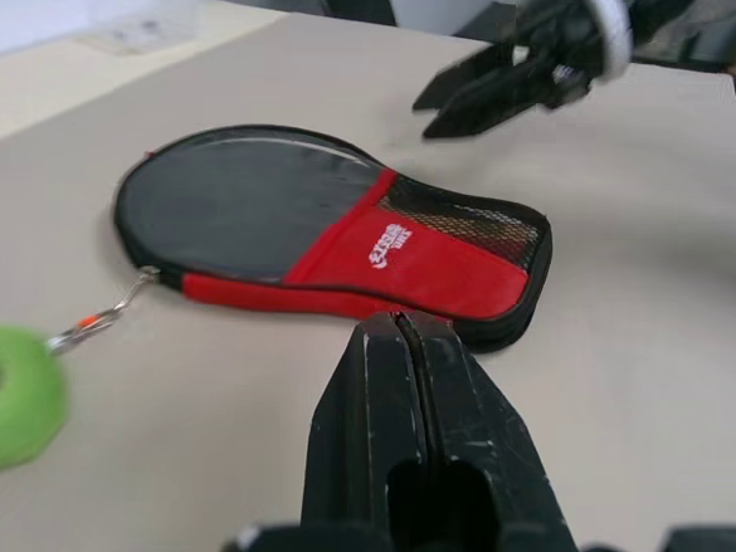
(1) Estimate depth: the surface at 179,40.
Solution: The camera is 592 millimeters from the surface at 179,40.
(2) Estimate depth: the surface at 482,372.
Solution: The camera is 75 millimeters from the surface at 482,372.
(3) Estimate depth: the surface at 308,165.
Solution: The camera is 363 millimeters from the surface at 308,165.
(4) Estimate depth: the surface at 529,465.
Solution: The camera is 61 millimeters from the surface at 529,465.
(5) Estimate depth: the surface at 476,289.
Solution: The camera is 261 millimeters from the surface at 476,289.
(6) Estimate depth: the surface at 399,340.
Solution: The camera is 77 millimeters from the surface at 399,340.
